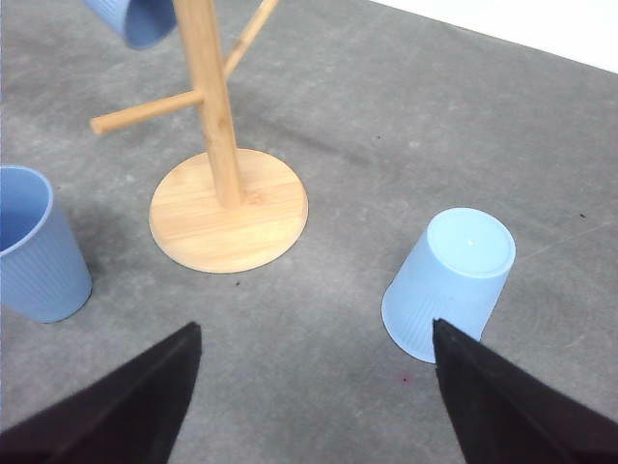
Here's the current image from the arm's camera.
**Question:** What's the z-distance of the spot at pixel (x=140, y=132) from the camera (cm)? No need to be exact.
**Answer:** 49 centimeters or so.

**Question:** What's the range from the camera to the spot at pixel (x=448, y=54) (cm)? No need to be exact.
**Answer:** Around 61 centimeters.

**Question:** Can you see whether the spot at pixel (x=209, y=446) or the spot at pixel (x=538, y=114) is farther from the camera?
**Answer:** It would be the spot at pixel (x=538, y=114).

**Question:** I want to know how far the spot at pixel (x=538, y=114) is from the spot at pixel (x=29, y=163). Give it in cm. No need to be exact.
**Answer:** They're about 58 centimeters apart.

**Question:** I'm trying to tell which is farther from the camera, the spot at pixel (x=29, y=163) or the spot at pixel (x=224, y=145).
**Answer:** Farther: the spot at pixel (x=29, y=163)

